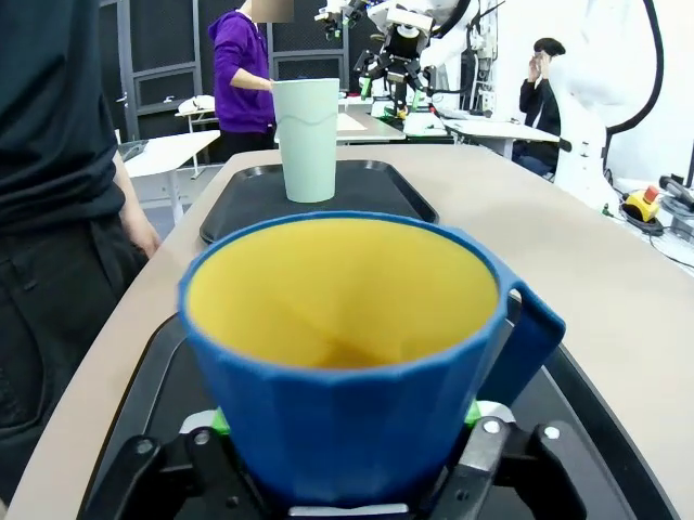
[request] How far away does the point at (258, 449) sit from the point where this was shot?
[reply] around 0.078 meters
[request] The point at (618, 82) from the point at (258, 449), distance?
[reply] around 0.882 meters
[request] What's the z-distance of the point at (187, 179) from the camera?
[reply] around 4.383 meters
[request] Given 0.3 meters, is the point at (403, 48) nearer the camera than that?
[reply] no
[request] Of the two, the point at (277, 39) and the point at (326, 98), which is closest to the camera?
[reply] the point at (326, 98)
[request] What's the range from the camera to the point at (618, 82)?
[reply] around 0.600 meters
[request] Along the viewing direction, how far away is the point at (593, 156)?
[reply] around 0.721 meters
